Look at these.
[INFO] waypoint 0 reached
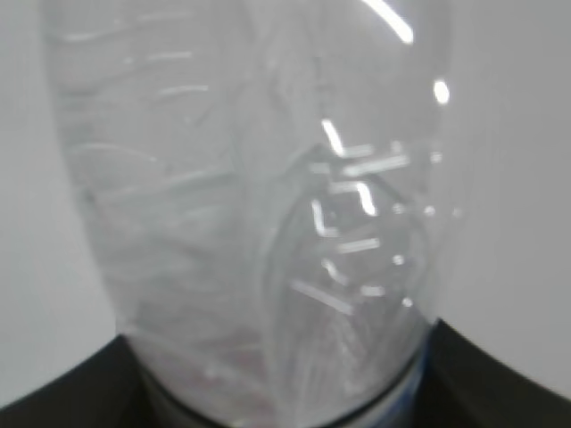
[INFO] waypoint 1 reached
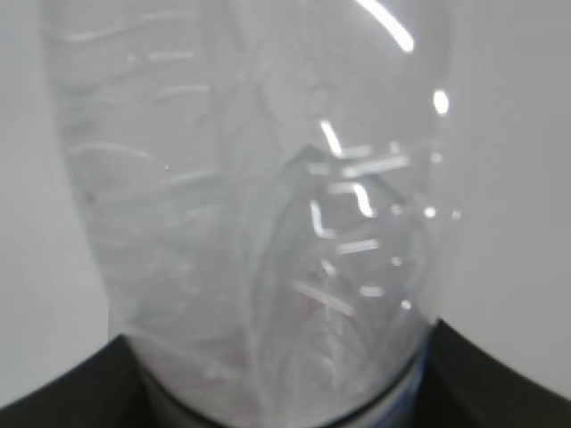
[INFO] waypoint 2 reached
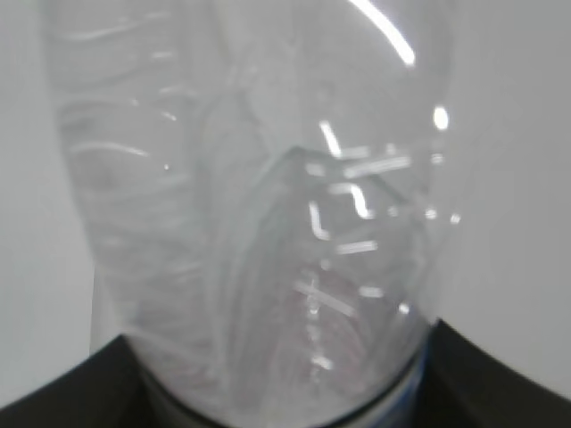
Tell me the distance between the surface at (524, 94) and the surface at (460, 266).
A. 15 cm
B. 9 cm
A

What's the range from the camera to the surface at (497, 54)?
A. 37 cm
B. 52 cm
A

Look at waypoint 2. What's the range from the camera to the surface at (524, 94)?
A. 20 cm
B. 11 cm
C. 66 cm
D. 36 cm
D

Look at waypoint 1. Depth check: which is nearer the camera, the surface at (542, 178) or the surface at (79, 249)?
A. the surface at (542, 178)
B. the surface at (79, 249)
A

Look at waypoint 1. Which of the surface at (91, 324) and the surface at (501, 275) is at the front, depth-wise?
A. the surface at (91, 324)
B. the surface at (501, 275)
B

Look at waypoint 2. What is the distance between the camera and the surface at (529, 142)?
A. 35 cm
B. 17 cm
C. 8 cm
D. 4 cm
A

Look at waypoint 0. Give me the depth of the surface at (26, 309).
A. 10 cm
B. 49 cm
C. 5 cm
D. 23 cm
D

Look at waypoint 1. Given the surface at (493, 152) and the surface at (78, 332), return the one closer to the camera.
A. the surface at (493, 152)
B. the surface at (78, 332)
A

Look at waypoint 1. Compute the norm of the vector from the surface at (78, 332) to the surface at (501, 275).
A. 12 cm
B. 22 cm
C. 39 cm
C

